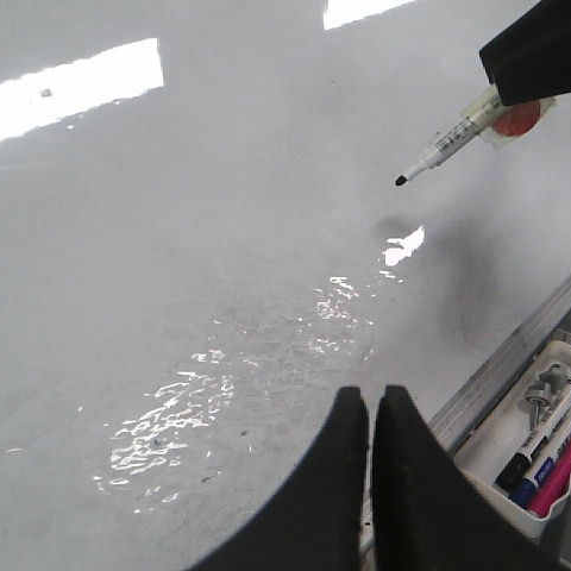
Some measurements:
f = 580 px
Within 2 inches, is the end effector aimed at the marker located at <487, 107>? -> No.
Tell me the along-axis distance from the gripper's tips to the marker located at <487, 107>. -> 8.7 inches from the fingertips.
